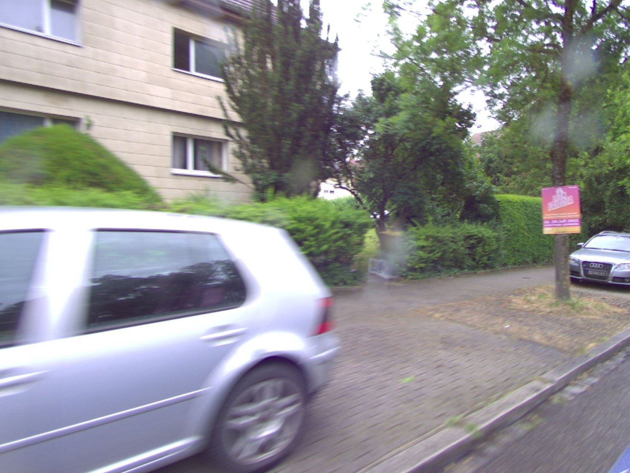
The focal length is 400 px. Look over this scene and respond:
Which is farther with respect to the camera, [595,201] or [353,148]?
[595,201]

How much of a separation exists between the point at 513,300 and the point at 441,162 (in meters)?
3.91

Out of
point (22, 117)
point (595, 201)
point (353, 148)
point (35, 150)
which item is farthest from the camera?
point (595, 201)

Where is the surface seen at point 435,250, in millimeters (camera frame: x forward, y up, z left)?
(10021, -345, -3100)

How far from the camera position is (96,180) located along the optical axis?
617 cm

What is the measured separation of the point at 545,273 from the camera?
38.9ft

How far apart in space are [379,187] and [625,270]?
6.27 m

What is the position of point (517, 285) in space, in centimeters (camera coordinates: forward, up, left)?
(907, -111, -475)

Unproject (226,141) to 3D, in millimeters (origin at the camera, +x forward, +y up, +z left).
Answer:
(12059, 2742, 2621)

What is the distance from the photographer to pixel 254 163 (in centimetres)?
896

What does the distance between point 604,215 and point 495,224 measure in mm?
9317

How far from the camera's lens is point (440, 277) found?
32.6 ft

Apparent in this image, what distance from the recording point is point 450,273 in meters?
10.4

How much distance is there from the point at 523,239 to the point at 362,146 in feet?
21.9

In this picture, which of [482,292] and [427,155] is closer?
[482,292]

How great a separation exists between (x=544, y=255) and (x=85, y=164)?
14864 mm

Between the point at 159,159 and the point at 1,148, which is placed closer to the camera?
the point at 1,148

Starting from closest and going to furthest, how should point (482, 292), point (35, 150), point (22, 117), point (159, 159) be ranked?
point (35, 150) < point (482, 292) < point (22, 117) < point (159, 159)

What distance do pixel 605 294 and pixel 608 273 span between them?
1235 millimetres

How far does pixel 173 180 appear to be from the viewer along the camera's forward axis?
10900mm

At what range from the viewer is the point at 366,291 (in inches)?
306

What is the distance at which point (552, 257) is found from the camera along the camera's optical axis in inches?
594

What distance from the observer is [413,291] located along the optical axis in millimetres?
7883
